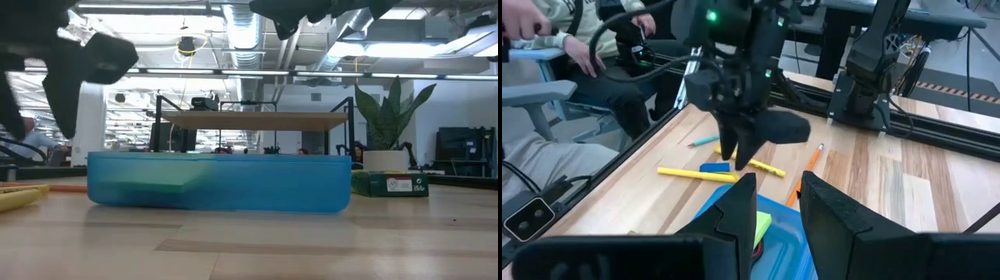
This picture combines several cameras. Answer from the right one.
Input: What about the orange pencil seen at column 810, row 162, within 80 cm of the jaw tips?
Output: yes
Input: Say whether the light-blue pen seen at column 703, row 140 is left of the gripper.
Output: yes
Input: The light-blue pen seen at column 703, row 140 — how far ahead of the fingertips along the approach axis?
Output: around 14.2 in
